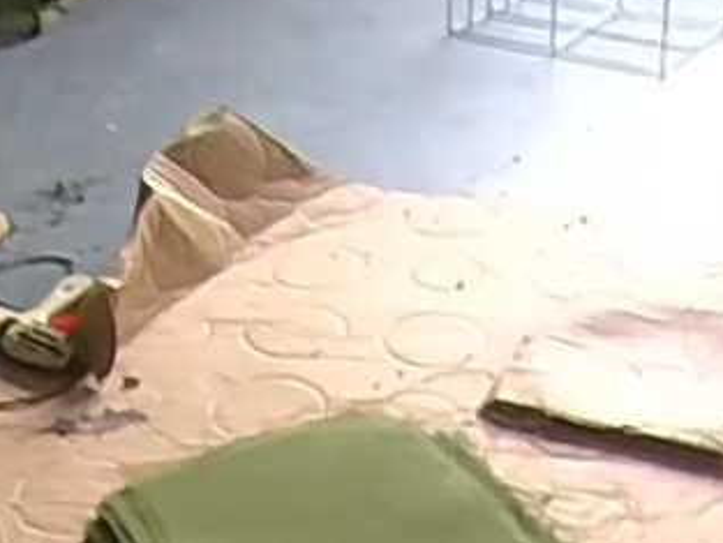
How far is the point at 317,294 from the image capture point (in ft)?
5.566

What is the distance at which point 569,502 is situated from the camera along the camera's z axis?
1.338m

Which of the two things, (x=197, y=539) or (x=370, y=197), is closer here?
(x=197, y=539)

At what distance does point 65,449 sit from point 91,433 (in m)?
0.037

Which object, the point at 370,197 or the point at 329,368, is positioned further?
the point at 370,197

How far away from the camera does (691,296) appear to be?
170.3 cm

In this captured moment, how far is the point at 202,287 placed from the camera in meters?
1.728

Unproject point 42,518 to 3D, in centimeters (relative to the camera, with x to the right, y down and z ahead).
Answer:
(-30.5, 23.6, 132.6)

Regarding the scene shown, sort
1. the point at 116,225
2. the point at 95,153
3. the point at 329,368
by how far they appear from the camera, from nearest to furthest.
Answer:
1. the point at 329,368
2. the point at 116,225
3. the point at 95,153

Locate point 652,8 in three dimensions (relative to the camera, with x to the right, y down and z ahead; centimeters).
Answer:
(49.2, -44.6, 243.5)

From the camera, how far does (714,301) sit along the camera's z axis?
165.0 cm

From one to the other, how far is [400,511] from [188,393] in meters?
0.342

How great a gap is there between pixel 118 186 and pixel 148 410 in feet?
1.736

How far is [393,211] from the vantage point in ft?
6.106

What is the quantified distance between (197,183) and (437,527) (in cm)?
68.4

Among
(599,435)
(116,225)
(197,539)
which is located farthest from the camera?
(116,225)

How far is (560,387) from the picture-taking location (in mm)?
1455

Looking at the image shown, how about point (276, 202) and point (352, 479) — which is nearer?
point (352, 479)

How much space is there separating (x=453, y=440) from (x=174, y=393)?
1.021 ft

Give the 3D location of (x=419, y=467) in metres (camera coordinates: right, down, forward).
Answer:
(0.054, 0.186, 1.335)

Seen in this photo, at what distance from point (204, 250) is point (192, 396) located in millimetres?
279

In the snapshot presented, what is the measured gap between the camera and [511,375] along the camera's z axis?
4.837 ft

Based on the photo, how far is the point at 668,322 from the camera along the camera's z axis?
5.296 feet
